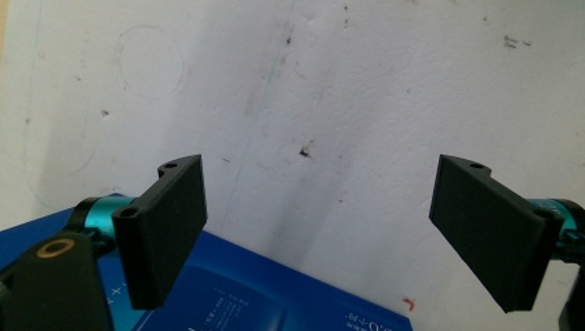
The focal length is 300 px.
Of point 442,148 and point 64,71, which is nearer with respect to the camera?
point 442,148

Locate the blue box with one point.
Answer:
(240, 295)

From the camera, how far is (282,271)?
0.219 m

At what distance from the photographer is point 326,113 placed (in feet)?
0.671

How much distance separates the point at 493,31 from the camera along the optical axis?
0.182 m

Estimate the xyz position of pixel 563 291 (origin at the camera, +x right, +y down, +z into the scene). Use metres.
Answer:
(0.185, 0.086, 0.204)

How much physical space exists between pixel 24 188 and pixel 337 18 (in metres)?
0.284

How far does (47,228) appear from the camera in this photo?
176 mm

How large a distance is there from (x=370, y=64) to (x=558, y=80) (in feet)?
0.373

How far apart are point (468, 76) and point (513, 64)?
2.7 cm

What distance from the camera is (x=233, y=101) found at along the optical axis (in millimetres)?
212

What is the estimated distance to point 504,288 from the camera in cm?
7.2

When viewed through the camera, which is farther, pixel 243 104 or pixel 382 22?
pixel 243 104

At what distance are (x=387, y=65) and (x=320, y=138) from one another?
0.210 ft

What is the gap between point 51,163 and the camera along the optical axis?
241mm

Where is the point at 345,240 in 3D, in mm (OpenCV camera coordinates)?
(38, 55, 218)

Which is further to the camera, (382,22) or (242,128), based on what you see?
(242,128)

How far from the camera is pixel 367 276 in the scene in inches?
8.69
